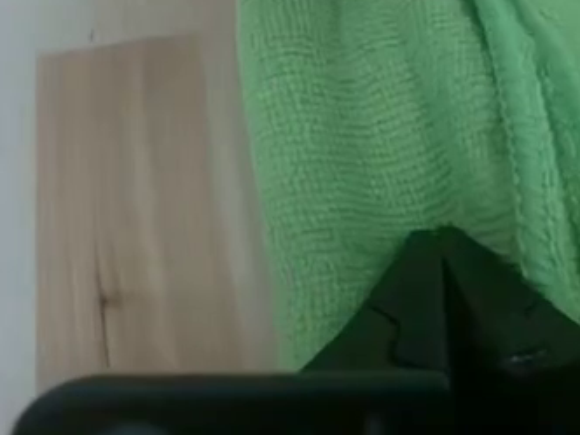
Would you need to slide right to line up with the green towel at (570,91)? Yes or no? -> Yes.
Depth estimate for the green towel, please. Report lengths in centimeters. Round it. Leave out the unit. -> 12
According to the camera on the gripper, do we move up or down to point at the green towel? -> up
